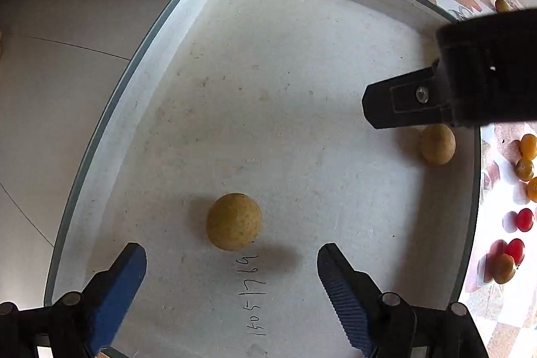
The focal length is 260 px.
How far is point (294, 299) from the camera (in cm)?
12.4
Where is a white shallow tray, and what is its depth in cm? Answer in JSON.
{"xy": [241, 91], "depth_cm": 15.2}
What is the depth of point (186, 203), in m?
0.141
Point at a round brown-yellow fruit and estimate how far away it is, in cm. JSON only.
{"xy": [234, 216], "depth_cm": 11.3}
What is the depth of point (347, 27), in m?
0.158
